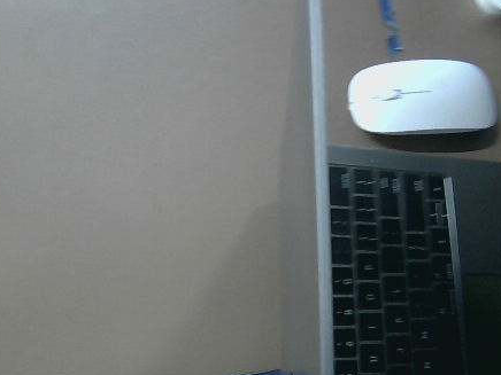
Prompt: How much length does the mouse at (x=431, y=95) have? Roughly is fine.
Response: 0.11 m

